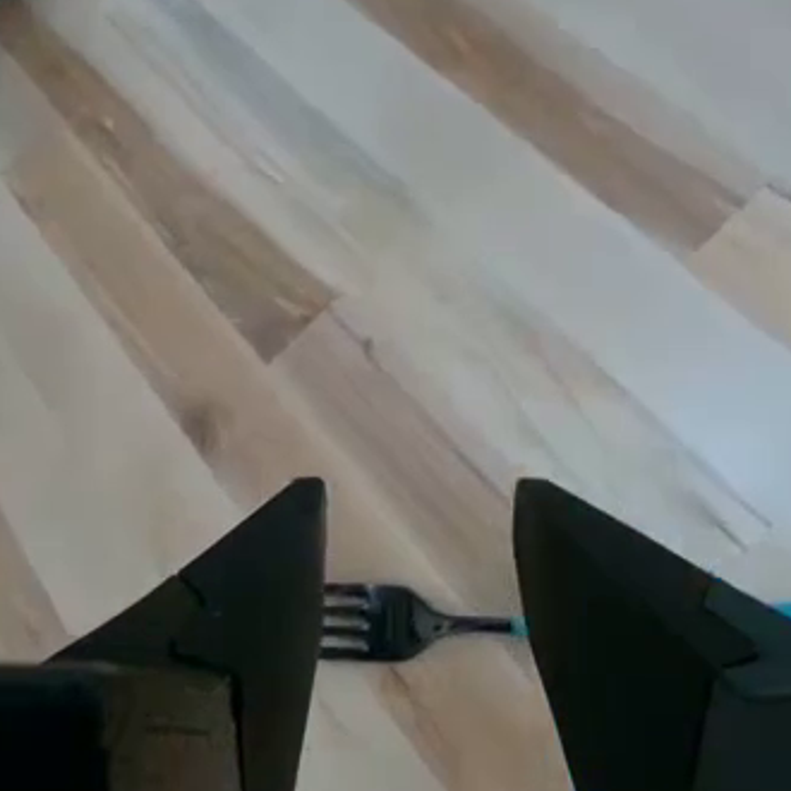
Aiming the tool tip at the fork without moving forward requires 0.1 cm to the left and 11.6 cm down.
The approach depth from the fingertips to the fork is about 12.4 cm.
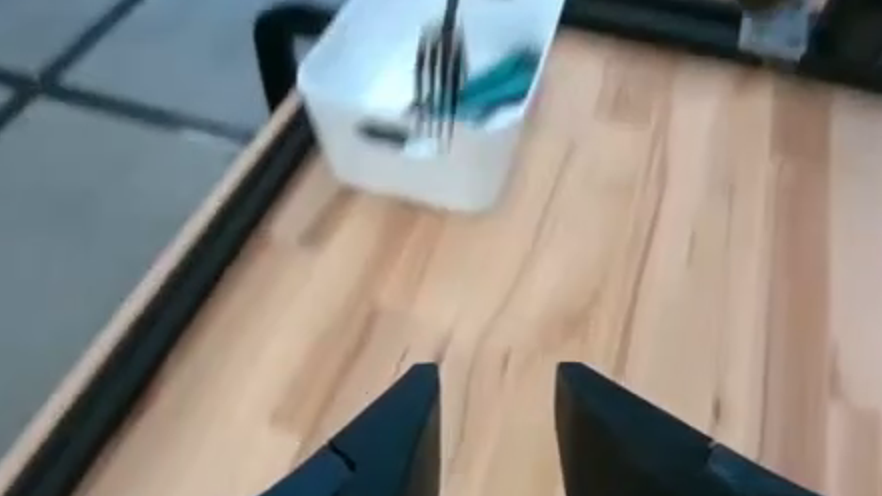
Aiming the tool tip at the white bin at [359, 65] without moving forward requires 6.9 cm to the left and 4.3 cm up.
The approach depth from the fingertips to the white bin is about 39.6 cm.
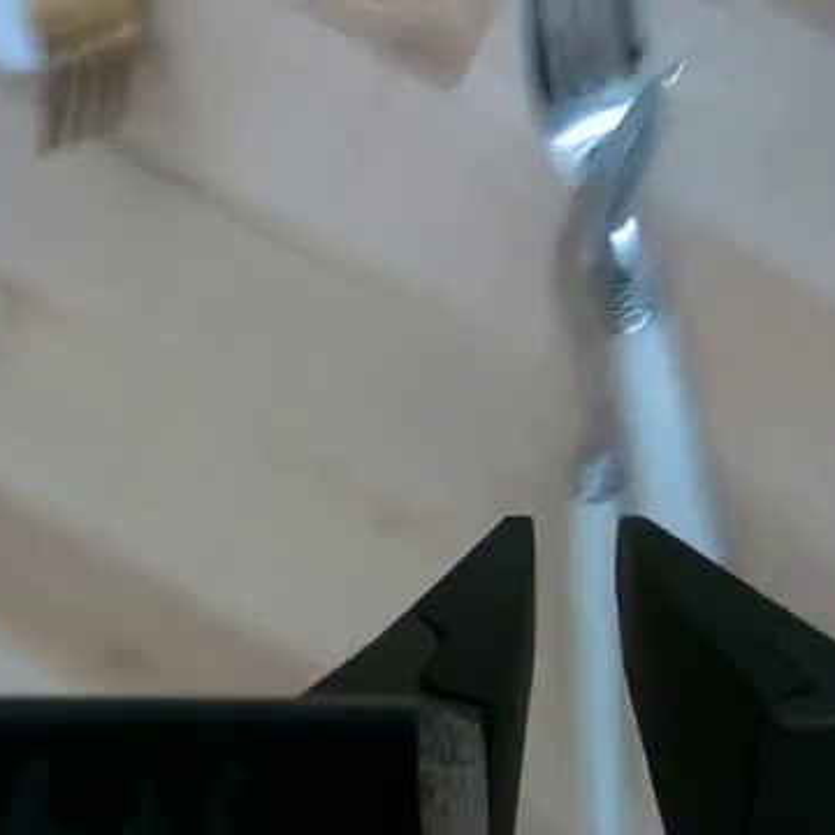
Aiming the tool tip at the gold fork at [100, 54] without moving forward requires 10.4 cm to the left and 7.4 cm up.
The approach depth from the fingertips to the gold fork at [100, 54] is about 9.5 cm.
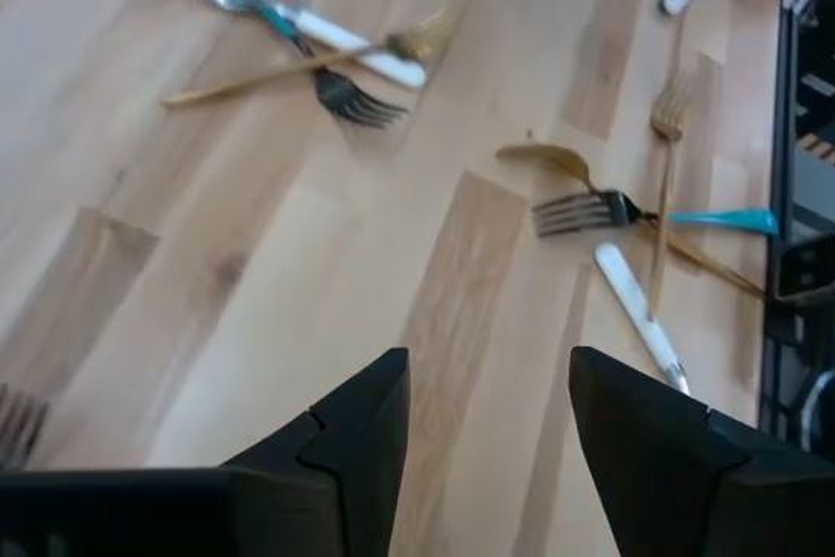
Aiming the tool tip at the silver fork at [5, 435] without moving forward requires 19.5 cm to the left and 7.5 cm down.
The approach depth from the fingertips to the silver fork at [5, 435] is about 7.7 cm.
